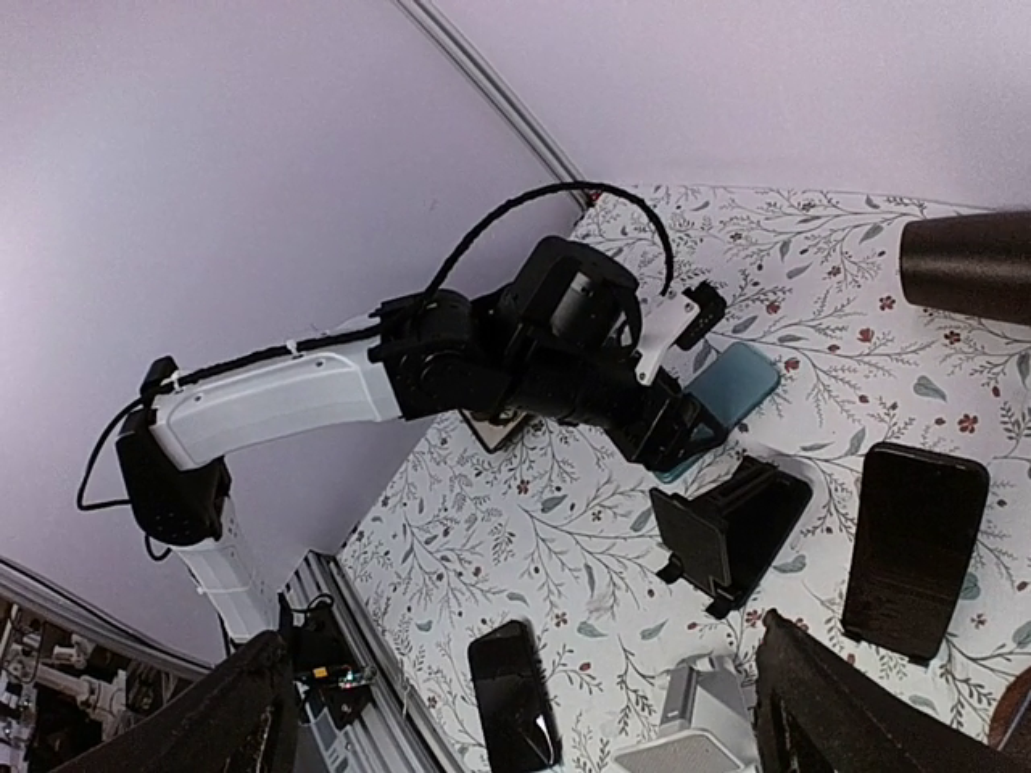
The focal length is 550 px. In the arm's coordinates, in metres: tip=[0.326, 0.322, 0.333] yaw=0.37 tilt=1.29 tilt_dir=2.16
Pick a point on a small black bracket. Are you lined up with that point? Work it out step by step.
Small black bracket: at (711, 530)
Going straight down, the gripper lands at: (822, 729)
Offset right in the picture ≈ -0.023 m
Offset up in the picture ≈ 0.132 m
Picture right, in the arm's axes = (cos(yaw), sin(yaw)) = (cos(0.37), sin(0.37)) = (0.932, 0.362)
Picture up, in the arm's axes = (-sin(yaw), cos(yaw)) = (-0.362, 0.932)
Move = offset right · picture right + offset up · picture up = -0.023 · (0.932, 0.362) + 0.132 · (-0.362, 0.932) = (-0.069, 0.115) m
Target = tip + move = (0.326, 0.322) + (-0.069, 0.115) = (0.257, 0.437) m
Distance to move = √((-0.069)² + 0.115²) = 0.134 m
Lined up (within 0.02 m)? 0.134 ≥ 0.02, so no
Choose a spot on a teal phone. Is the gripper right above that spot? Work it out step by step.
Teal phone: at (732, 387)
Going straight down, the gripper lands at: (822, 729)
Offset right in the picture ≈ 0.008 m, ignoring height (the point only appears left of the landing spot because of the viewpoint)
Offset up in the picture ≈ 0.304 m
Picture right, in the arm's axes = (cos(yaw), sin(yaw)) = (cos(0.37), sin(0.37)) = (0.932, 0.362)
Picture up, in the arm's axes = (-sin(yaw), cos(yaw)) = (-0.362, 0.932)
Move = offset right · picture right + offset up · picture up = 0.008 · (0.932, 0.362) + 0.304 · (-0.362, 0.932) = (-0.103, 0.286) m
Target = tip + move = (0.326, 0.322) + (-0.103, 0.286) = (0.223, 0.608) m
Distance to move = √((-0.103)² + 0.286²) = 0.304 m
Lined up (within 0.02 m)? 0.304 ≥ 0.02, so no
